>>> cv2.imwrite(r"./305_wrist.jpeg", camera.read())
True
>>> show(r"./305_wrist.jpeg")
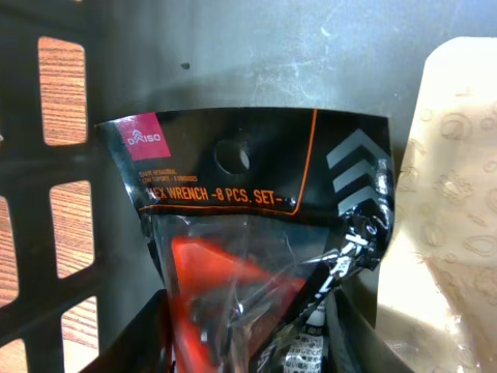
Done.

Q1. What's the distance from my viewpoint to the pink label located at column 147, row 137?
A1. Roughly 8.3 centimetres from the viewpoint.

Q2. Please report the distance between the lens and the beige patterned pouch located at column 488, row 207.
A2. The depth is 7.6 centimetres.

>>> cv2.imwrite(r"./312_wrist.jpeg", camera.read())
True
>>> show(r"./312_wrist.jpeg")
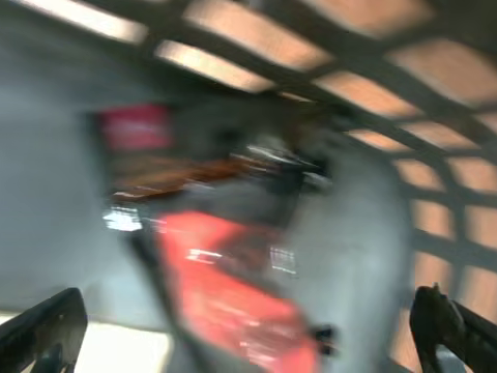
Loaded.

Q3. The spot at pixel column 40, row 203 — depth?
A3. It's roughly 9.9 centimetres from the lens.

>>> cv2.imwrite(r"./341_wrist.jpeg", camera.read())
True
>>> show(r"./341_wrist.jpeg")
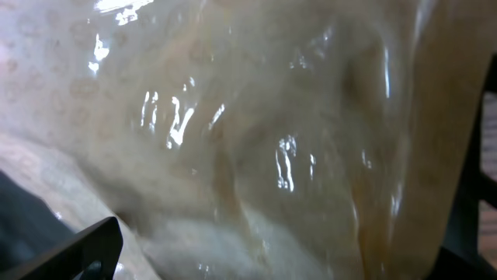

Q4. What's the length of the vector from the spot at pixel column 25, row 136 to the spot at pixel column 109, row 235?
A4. That's roughly 6.9 centimetres.

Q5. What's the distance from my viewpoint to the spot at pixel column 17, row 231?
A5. Roughly 13.7 centimetres.

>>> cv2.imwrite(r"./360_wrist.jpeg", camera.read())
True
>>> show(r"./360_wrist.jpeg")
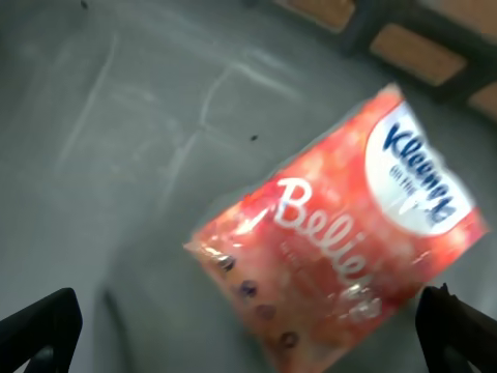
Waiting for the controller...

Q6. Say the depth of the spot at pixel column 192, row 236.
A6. Somewhere near 11.5 centimetres.

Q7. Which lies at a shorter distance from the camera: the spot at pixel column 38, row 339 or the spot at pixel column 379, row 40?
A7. That's the spot at pixel column 38, row 339.

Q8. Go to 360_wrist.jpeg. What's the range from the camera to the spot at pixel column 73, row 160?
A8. Approximately 11.4 centimetres.

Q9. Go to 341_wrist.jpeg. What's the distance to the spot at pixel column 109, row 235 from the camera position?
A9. 8.7 centimetres.

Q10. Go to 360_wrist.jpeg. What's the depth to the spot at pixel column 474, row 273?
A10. It's roughly 11.3 centimetres from the lens.

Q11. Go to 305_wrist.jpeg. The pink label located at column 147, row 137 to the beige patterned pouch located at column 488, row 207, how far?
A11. The distance is about 8.1 centimetres.

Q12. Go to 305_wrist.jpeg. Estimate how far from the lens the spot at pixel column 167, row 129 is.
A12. Close to 8.1 centimetres.

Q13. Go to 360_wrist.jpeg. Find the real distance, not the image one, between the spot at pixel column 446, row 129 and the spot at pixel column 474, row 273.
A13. It's about 5.0 centimetres.

